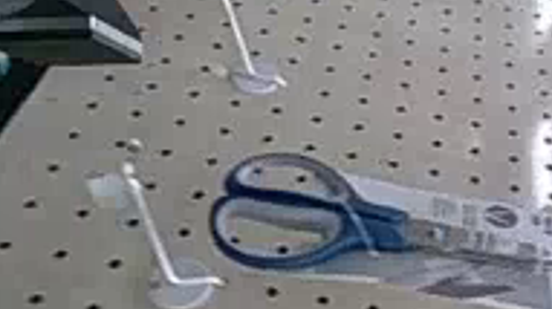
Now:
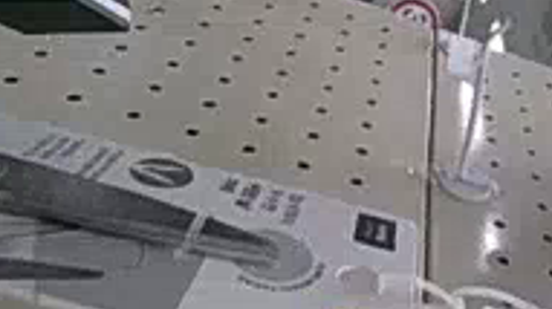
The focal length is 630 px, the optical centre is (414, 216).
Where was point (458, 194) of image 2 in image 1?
out of view
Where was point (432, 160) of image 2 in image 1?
out of view
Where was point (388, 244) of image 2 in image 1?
out of view
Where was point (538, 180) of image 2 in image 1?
out of view
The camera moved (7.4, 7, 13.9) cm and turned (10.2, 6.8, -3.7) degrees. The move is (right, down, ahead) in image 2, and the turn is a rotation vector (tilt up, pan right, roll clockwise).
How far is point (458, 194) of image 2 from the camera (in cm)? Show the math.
Same point in image 1: out of view, so can't triangulate
Depth by eye ≈ 35.0 cm
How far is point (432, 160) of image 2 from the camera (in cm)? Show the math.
Same point in image 1: out of view, so can't triangulate
Depth by eye ≈ 37.4 cm
